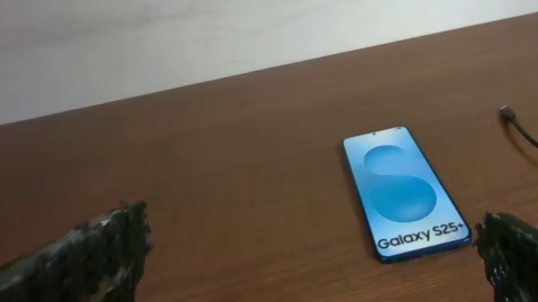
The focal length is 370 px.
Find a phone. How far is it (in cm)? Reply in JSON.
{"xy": [416, 222], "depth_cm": 29.5}
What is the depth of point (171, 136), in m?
0.488
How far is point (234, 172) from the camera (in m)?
0.402
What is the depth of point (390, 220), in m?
0.301
